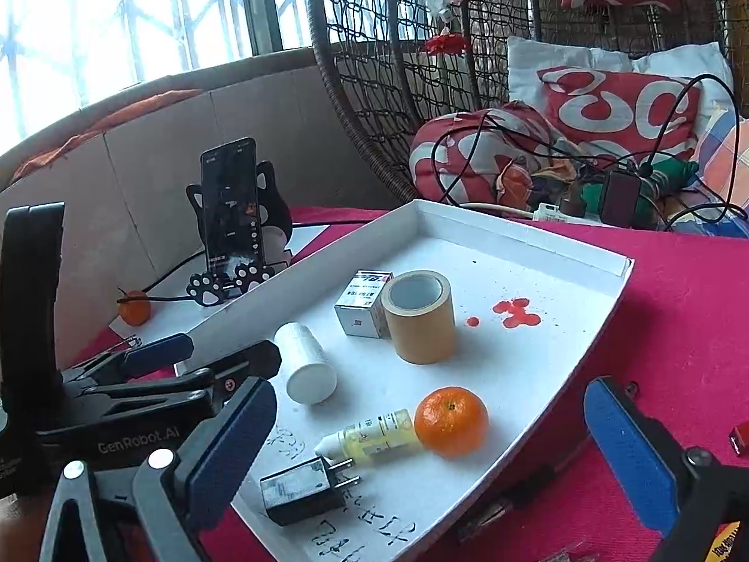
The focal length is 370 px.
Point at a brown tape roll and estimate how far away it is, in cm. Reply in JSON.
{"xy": [428, 318], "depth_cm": 23.6}
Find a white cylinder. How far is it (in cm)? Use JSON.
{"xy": [308, 374], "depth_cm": 22.6}
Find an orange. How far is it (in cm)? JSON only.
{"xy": [451, 421], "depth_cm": 18.3}
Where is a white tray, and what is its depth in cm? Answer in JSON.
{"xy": [342, 556], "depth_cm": 14.5}
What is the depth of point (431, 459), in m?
0.192
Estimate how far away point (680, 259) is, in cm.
30.6
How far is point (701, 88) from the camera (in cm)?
57.2
